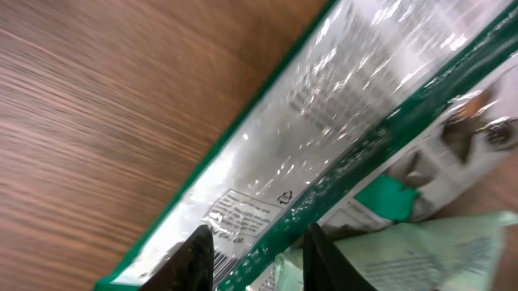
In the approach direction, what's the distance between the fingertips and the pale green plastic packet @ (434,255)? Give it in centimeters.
about 2.6 centimeters
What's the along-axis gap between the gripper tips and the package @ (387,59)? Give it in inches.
about 1.7 inches
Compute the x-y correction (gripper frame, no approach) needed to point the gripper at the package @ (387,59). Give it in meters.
0.054 meters to the right / 0.057 meters up
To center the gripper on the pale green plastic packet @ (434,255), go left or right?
right
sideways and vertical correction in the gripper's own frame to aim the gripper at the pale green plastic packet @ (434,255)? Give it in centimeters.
9.1 centimeters to the right / 3.8 centimeters down
